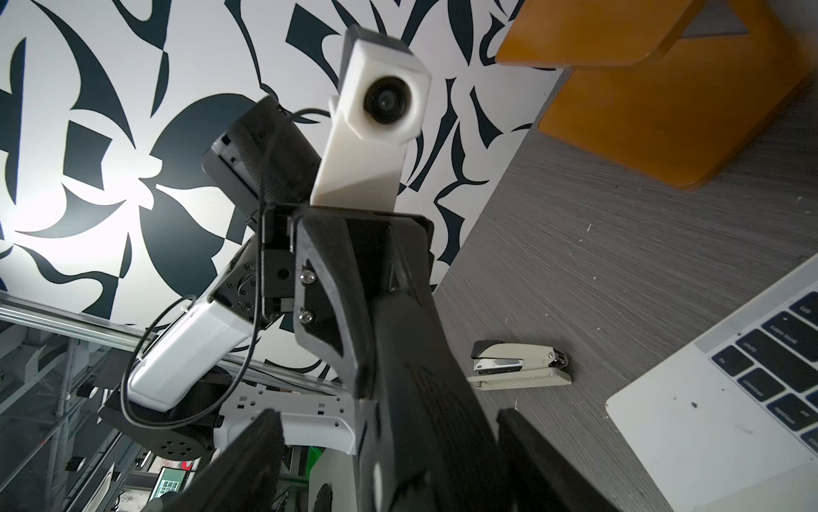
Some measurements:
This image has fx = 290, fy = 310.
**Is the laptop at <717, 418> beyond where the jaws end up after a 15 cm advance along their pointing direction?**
nope

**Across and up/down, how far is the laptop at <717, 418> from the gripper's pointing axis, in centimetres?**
Go 24.5 cm right and 11.1 cm down.

